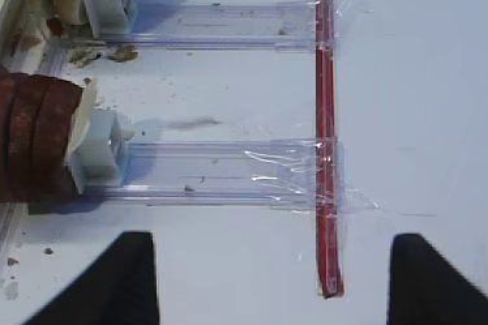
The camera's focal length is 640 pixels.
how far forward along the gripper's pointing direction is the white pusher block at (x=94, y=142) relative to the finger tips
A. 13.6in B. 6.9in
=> B
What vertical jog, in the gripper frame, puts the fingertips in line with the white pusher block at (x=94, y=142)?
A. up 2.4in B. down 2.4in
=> B
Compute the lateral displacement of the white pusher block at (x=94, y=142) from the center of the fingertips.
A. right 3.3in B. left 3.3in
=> B
